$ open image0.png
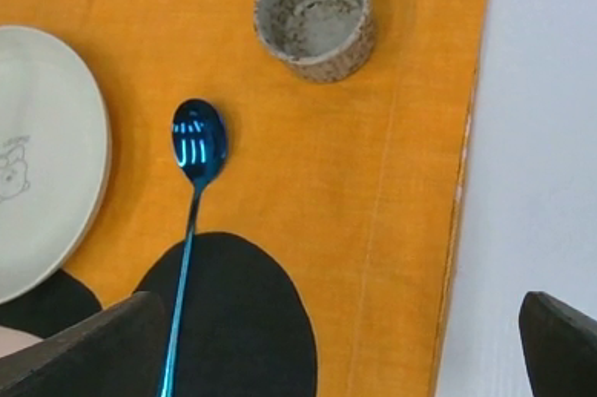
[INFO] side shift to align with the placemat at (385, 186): right 23 millimetres
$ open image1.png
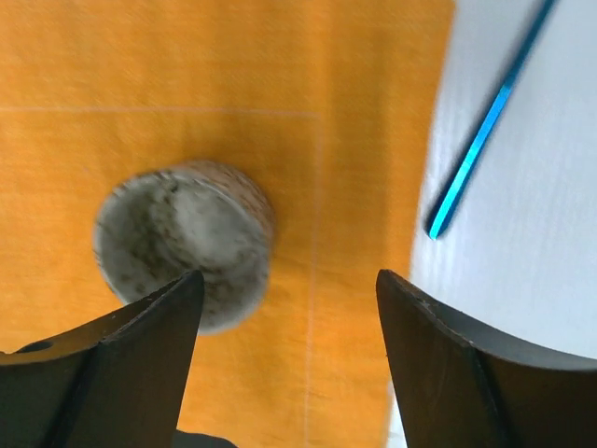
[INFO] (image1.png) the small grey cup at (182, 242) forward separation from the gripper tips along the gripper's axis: 28 millimetres
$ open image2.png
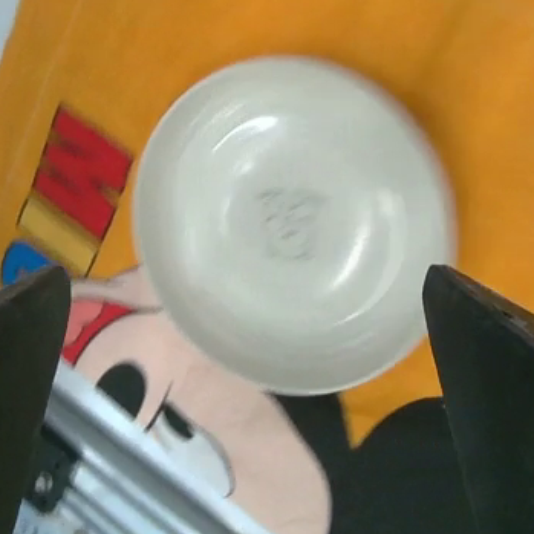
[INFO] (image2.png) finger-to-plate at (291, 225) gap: 220 millimetres
